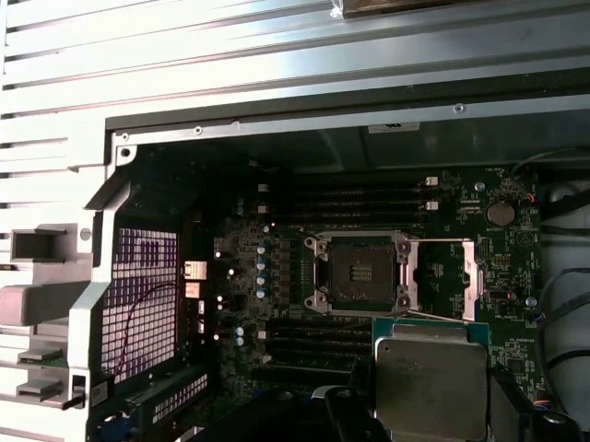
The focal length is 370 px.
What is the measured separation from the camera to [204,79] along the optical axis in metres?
0.34

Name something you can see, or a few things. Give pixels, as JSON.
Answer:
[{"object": "cpu", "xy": [430, 379]}, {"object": "motherboard", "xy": [277, 277]}]

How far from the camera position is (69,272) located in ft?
1.13

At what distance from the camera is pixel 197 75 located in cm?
33.9

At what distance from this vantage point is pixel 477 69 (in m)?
0.32

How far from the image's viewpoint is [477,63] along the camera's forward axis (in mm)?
317

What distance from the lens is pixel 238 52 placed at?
1.111ft

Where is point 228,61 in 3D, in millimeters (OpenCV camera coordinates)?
(-62, -154, 339)

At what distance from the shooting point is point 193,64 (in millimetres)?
339

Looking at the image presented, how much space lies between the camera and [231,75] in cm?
33.8

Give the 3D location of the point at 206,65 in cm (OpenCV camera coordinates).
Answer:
(-8.2, -15.0, 33.9)
